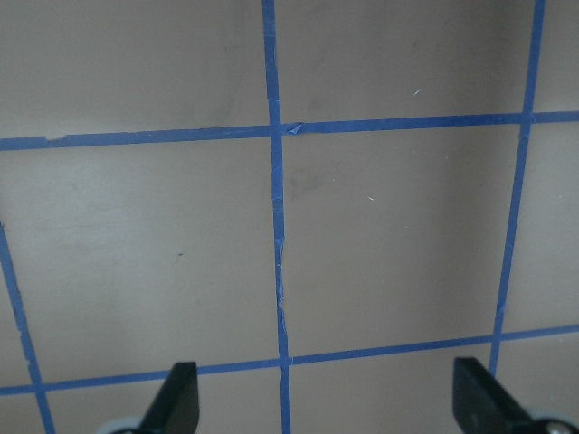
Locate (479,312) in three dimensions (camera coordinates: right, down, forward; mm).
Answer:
(201, 100, 446)

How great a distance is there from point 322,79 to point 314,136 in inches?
1.91

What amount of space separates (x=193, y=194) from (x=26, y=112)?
0.474 ft

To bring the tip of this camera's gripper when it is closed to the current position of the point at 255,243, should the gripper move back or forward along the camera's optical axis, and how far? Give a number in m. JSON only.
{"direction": "forward", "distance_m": 0.230}

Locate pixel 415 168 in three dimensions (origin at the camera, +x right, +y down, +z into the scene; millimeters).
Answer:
(115, -46, 388)

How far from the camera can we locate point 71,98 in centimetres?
33.4

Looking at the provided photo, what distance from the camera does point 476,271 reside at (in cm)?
43.0

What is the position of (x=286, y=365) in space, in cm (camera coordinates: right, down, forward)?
(-0.5, 15.2, 43.5)

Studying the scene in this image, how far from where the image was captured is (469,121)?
0.381 meters

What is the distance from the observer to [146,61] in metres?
0.333

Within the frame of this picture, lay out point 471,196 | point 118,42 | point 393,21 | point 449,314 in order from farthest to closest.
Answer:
1. point 449,314
2. point 471,196
3. point 393,21
4. point 118,42

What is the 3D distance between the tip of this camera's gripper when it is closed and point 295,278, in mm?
246

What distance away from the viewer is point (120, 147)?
0.350 meters

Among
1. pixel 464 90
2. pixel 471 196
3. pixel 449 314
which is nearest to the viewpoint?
pixel 464 90

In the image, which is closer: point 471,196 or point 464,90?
point 464,90

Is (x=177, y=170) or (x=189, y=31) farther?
(x=177, y=170)

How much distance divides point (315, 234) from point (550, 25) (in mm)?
276

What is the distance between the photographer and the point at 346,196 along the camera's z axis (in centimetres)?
38.8

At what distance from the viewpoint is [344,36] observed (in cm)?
34.6

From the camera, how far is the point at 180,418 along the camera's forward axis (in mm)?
122

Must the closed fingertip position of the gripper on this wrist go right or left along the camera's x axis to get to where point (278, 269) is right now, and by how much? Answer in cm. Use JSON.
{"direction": "left", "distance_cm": 2.4}

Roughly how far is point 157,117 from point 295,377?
0.956 ft

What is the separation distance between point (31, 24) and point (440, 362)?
49.2 cm

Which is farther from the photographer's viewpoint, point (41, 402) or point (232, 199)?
point (41, 402)

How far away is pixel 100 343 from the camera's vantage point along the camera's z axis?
400 mm

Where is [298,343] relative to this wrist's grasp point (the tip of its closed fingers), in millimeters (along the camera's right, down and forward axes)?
(-4, 69, 268)

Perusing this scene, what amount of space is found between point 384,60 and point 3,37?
30.0 centimetres
